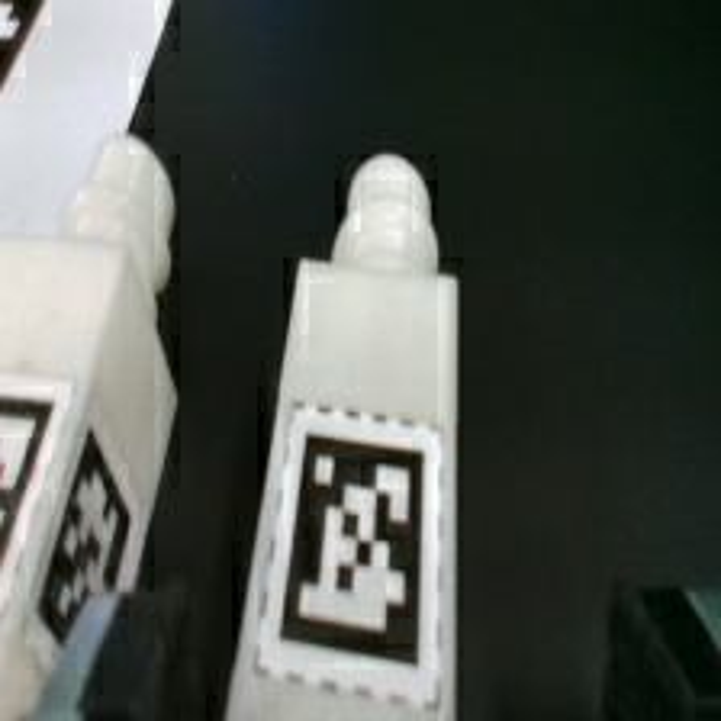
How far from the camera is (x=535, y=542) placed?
110mm

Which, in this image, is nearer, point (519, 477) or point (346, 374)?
point (346, 374)

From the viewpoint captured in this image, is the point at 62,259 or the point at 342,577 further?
the point at 62,259

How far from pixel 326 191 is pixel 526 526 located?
3.12 inches

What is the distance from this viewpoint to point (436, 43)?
0.589 ft

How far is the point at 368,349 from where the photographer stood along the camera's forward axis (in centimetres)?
9.0

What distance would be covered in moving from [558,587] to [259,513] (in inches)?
2.56

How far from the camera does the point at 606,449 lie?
0.390 feet

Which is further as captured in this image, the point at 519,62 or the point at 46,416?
the point at 519,62

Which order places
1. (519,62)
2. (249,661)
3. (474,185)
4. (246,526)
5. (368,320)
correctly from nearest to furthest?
(249,661)
(368,320)
(246,526)
(474,185)
(519,62)

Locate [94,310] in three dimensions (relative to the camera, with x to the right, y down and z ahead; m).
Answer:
(-0.051, -0.005, 0.096)

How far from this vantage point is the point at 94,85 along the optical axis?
0.570 feet

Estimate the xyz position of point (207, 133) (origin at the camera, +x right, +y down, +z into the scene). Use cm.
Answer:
(-5.1, -4.0, 16.4)

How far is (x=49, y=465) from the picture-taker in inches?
3.32

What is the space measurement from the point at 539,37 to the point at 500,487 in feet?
0.35

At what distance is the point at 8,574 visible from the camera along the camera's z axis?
77 mm

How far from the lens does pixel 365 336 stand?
91 millimetres

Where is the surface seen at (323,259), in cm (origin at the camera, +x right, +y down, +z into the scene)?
(-1.2, -1.5, 14.3)

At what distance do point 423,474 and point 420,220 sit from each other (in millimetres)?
40

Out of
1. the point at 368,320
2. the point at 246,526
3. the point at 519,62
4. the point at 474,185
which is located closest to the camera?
the point at 368,320

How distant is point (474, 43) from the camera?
17.9 cm

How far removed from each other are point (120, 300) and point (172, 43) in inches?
4.06
